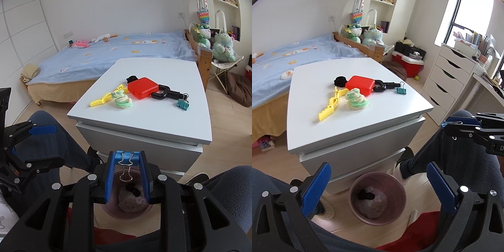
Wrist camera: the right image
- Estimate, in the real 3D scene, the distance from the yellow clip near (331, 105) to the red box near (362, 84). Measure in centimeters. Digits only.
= 9.4
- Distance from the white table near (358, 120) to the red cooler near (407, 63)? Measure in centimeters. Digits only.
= 152.1
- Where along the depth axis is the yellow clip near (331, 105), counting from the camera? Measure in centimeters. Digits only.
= 21.0
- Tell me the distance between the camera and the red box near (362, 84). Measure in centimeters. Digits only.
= 26.4
